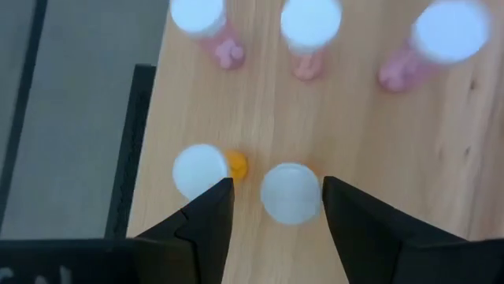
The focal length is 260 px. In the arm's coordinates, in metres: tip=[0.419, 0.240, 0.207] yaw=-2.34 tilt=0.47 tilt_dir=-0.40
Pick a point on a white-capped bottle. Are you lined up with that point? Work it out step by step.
White-capped bottle: at (291, 192)
Where the gripper would land: (278, 188)
Offset right in the picture ≈ 0.006 m
Offset up in the picture ≈ -0.001 m
Picture right, in the arm's axes = (cos(yaw), sin(yaw)) = (cos(-2.34), sin(-2.34)) = (-0.696, -0.718)
Picture up, in the arm's axes = (-sin(yaw), cos(yaw)) = (0.718, -0.696)
Move = offset right * picture right + offset up * picture up = 0.006 * (-0.696, -0.718) + (-0.001) * (0.718, -0.696) = (-0.005, -0.004) m
New position = tip + move = (0.419, 0.240) + (-0.005, -0.004) = (0.414, 0.236) m
Distance to move = sqrt((-0.005)^2 + (-0.004)^2) = 0.006 m
Lined up (within 0.02 m)? 0.006 < 0.02, so yes
